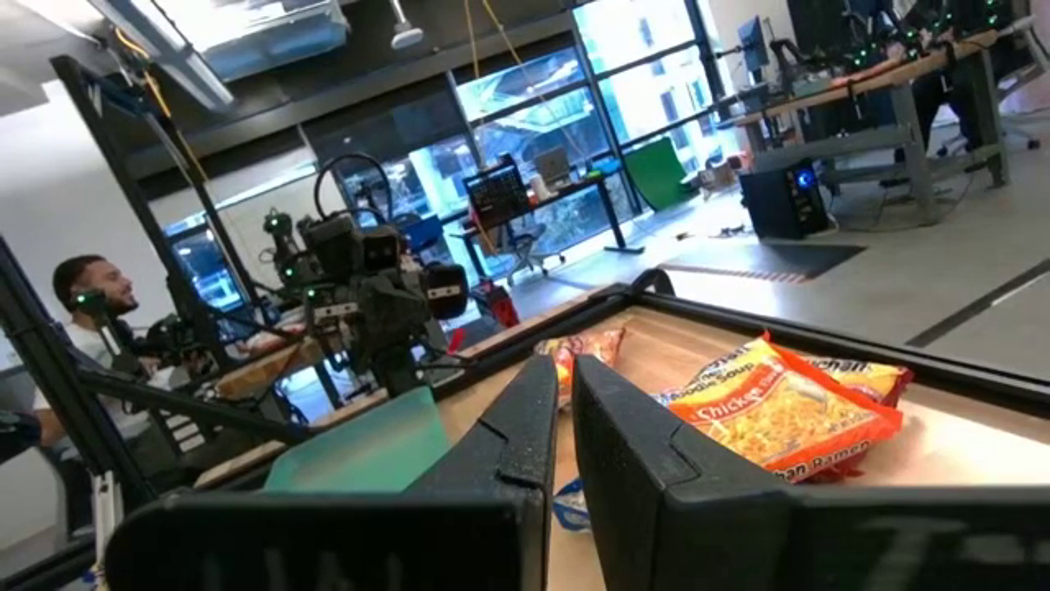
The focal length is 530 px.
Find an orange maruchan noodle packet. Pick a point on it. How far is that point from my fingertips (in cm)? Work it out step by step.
Where the fingertips would meet: at (577, 387), depth: about 10.9 cm
Orange maruchan noodle packet: at (771, 407), depth: about 35.9 cm
Forward = object depth - fingertip depth = 35.9 - 10.9 = 25.0 cm
Right of the fingertips: about 15.6 cm
Down from the fingertips: about 5.7 cm
Straight-line distance = sqrt(forward^2 + right^2 + down^2) = sqrt(25.0^2 + 15.6^2 + 5.7^2) = 30.0 cm
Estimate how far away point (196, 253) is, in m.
3.426
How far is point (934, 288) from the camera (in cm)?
205.9
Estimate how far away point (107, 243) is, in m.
3.425
